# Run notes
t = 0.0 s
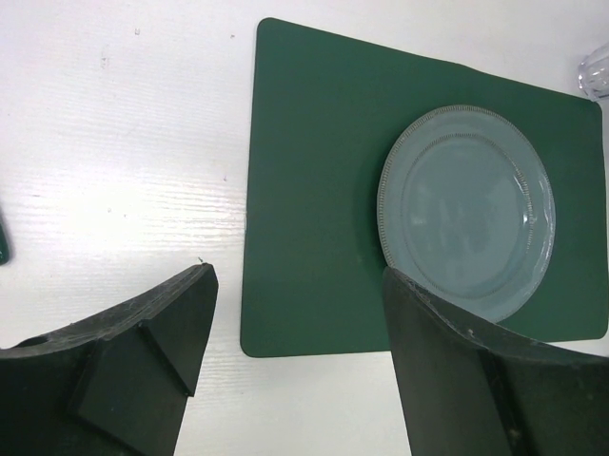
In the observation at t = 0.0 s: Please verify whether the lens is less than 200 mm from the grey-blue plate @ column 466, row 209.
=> Nope.
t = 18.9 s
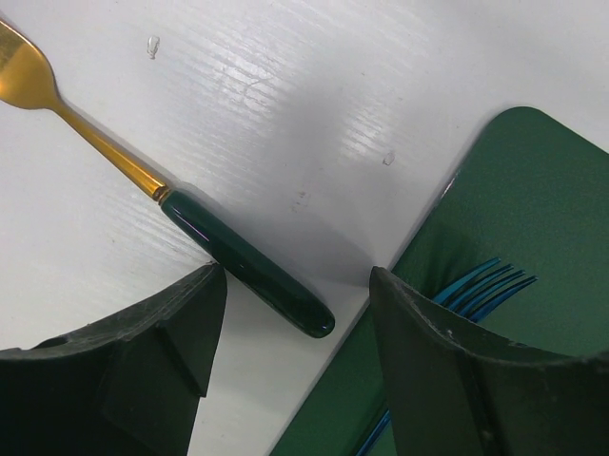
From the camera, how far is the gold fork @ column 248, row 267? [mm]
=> 140 mm.
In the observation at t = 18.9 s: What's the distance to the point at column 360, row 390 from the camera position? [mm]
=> 163 mm.
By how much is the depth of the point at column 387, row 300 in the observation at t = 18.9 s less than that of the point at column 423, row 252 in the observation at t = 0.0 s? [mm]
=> 245 mm.
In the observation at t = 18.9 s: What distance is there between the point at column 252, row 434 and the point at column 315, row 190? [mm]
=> 118 mm.
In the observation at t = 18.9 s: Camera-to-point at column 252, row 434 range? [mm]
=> 171 mm.
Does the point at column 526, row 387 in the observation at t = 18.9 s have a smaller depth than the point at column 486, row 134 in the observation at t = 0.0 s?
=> Yep.
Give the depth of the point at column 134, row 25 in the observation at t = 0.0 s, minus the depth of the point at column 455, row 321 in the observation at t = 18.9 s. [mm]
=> 203 mm.
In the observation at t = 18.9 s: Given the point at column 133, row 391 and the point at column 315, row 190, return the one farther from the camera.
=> The point at column 315, row 190.
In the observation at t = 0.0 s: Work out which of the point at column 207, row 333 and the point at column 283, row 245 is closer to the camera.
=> The point at column 207, row 333.
